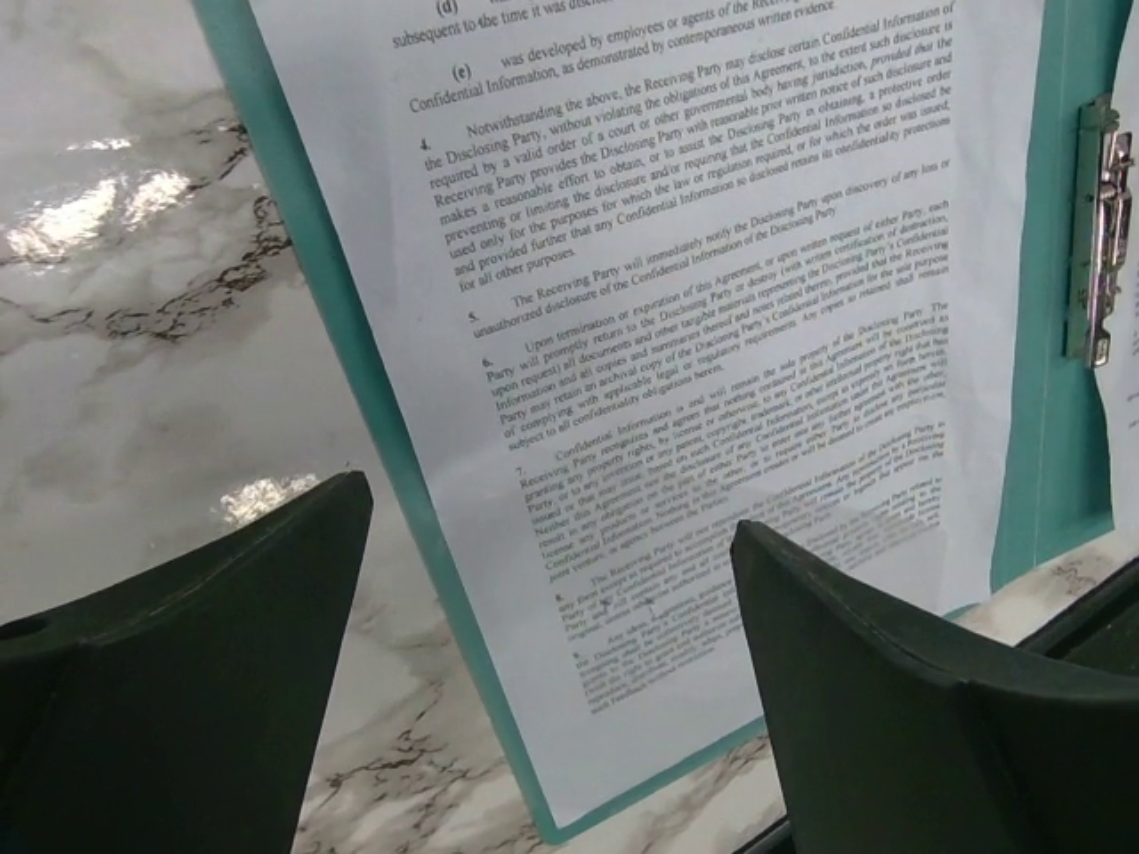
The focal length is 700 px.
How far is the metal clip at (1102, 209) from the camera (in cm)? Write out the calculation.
Actual span ≈ 10.0 cm
Edges: (1094, 367), (1109, 97)
Span in pixels = √((1109 − 1094)² + (367 − 97)²) = 270 px
Depth = focal length × actual span / span in pixels = 700 × 10.0 / 270 = 25.9 cm
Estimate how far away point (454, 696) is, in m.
0.222
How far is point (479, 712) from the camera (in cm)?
22.8
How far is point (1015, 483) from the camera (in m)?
0.294
